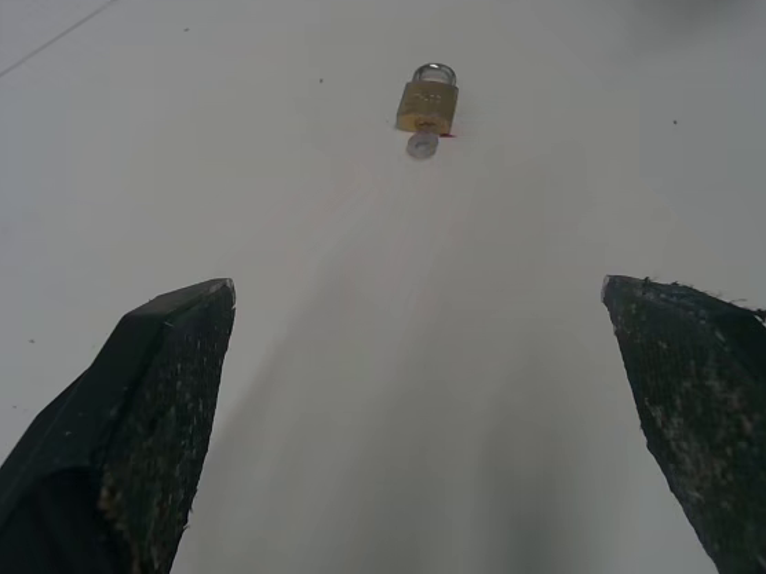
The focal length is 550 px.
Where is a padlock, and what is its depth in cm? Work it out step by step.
Pixel: (427, 105)
Endpoints: (403, 93), (455, 103)
Size in pixels = sqrt((455 - 403)^2 + (103 - 93)^2) = 53 px
Physical size ≈ 2.3 cm
Distance = focal length * physical size / size in pixels = 550 * 2.3 / 53 = 23.9 cm
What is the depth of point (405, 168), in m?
0.216
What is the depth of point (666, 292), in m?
0.087
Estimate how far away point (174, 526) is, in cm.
7.1
